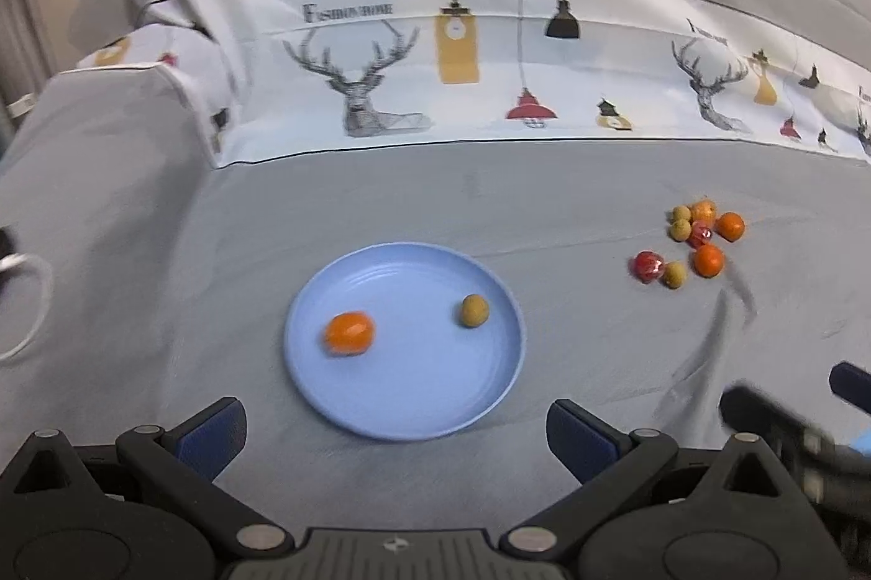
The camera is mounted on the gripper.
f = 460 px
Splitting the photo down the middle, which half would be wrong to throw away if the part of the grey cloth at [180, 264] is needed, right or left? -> left
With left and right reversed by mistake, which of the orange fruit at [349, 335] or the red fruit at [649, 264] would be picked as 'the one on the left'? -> the red fruit
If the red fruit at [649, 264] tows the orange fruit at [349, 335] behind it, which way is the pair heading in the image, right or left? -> right
